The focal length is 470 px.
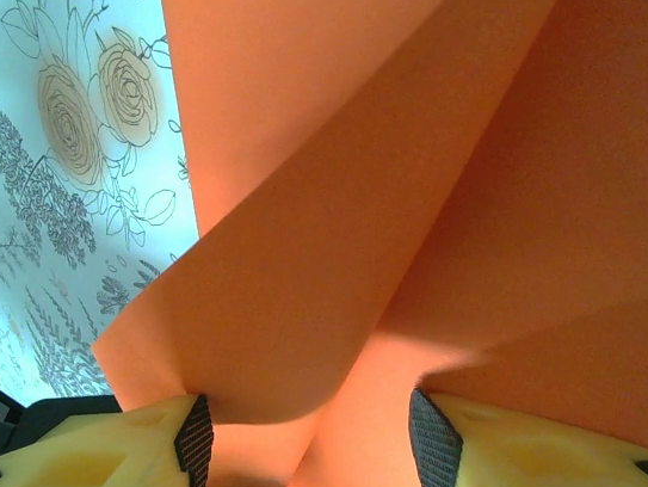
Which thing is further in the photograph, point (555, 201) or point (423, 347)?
point (423, 347)

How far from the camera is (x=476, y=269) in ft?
0.24

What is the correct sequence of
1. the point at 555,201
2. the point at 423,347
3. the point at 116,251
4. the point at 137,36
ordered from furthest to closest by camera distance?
the point at 116,251
the point at 137,36
the point at 423,347
the point at 555,201

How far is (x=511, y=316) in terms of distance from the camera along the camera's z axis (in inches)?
2.91

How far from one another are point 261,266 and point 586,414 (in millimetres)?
56

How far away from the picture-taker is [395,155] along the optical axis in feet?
0.23

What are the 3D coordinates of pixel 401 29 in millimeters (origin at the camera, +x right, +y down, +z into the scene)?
(11, -30, 65)

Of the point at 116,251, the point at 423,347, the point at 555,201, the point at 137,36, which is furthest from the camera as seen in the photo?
the point at 116,251

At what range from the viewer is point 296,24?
7.6 cm

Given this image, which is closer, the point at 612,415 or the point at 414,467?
the point at 612,415

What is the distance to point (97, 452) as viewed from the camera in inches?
2.72

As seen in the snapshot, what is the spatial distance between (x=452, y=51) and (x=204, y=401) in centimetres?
7.3

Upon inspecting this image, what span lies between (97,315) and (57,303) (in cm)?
4.4

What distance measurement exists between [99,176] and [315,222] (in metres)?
0.10

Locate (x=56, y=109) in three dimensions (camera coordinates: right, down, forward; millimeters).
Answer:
(-87, -44, 147)

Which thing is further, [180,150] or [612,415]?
[180,150]

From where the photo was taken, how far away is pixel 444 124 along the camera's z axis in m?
0.07

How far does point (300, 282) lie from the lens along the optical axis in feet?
0.27

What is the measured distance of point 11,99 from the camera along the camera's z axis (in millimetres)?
169

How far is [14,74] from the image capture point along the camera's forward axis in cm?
15.8

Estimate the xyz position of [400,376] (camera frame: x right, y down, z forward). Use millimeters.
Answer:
(15, 26, 93)

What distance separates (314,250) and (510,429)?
0.137 feet
